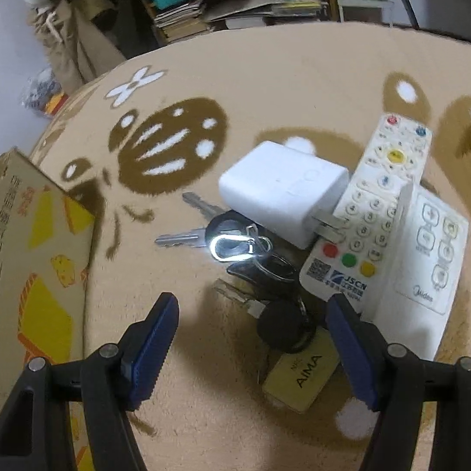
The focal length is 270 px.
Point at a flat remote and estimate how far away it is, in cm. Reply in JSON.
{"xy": [426, 253], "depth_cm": 11.6}
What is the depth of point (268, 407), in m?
0.126
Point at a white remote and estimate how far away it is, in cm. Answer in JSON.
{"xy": [374, 209], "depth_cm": 14.2}
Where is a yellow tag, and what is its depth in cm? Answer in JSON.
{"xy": [303, 374], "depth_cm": 12.8}
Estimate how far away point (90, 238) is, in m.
0.207
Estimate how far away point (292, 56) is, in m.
0.247
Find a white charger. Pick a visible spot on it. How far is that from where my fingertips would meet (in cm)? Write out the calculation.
Where the fingertips would meet: pixel (253, 302), depth ≈ 12.9 cm
White charger: pixel (283, 188), depth ≈ 14.1 cm
Ahead = object depth − fingertip depth = 14.1 − 12.9 = 1.2 cm
Right of the fingertips ≈ 1.6 cm
Down from the fingertips ≈ -5.8 cm
Distance = √(ahead² + right² + down²) = √(1.2² + 1.6² + (-5.8)²) = 6.1 cm
